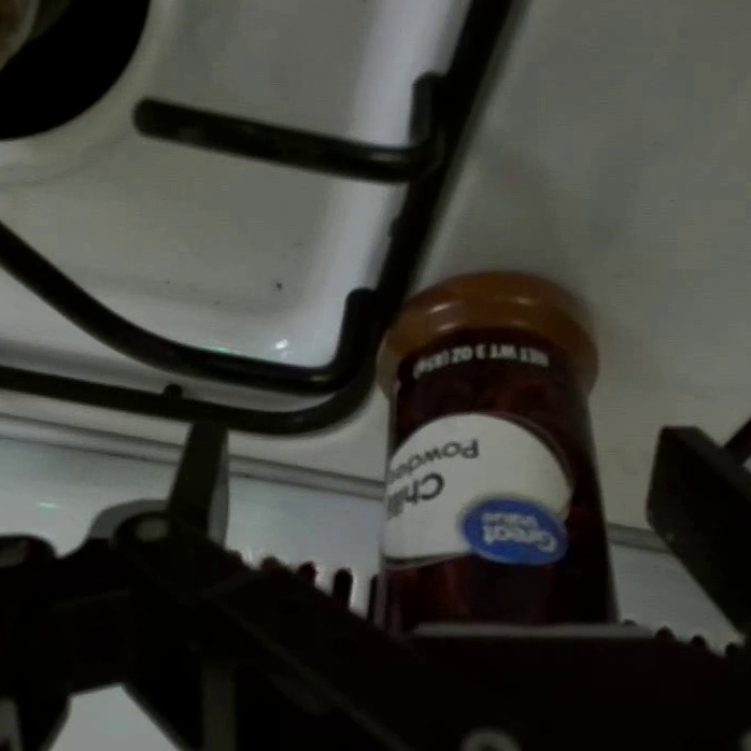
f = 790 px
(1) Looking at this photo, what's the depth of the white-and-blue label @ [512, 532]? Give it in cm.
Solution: 13.1 cm
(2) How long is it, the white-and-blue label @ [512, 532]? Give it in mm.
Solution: 17 mm
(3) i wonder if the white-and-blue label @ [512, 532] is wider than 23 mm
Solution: No
